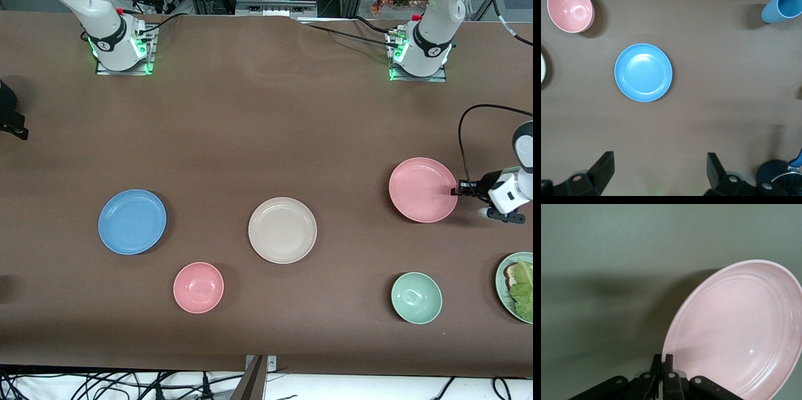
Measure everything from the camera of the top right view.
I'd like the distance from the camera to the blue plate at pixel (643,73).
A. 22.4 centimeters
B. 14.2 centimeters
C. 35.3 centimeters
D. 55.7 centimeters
D
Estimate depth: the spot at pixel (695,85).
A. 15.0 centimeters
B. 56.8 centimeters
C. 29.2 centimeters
B
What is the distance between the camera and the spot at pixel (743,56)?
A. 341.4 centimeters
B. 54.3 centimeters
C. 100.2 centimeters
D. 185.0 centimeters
B
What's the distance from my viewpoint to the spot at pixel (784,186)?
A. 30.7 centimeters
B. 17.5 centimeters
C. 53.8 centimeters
C
